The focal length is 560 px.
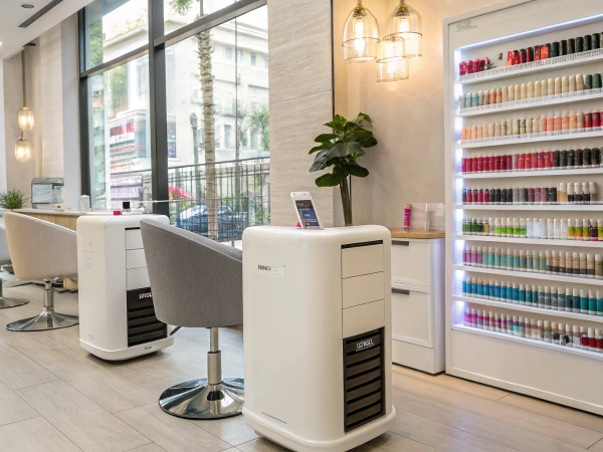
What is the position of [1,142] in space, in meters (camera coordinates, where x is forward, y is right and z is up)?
(8.44, -4.67, 1.31)

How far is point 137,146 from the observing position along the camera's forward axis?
6.77m

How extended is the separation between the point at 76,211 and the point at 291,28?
116 inches

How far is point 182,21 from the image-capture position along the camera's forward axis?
575 cm

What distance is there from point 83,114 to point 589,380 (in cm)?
712

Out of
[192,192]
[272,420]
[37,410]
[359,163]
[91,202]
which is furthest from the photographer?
[91,202]

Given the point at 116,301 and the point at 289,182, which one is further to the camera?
the point at 289,182

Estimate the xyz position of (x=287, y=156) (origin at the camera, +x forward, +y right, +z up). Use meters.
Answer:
(4.14, -0.10, 0.52)

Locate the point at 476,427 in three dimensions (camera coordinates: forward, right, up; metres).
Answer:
(2.50, 0.77, -0.89)

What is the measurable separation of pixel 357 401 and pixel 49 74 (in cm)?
747

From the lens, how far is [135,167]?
22.4 ft

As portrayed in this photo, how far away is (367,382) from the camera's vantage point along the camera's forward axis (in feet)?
7.35

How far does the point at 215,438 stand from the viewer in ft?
7.72

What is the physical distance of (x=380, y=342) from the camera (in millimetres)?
2308

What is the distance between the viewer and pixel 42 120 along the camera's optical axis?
8133 millimetres

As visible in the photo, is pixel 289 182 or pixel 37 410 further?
pixel 289 182

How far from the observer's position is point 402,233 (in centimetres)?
335

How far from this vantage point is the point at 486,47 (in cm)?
313

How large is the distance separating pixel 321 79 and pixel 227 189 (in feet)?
6.21

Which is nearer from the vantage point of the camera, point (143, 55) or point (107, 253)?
point (107, 253)

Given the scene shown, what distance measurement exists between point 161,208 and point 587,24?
445 cm

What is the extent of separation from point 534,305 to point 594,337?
1.02ft

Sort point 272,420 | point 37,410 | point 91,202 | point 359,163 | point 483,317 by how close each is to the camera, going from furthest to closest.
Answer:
point 91,202
point 359,163
point 483,317
point 37,410
point 272,420
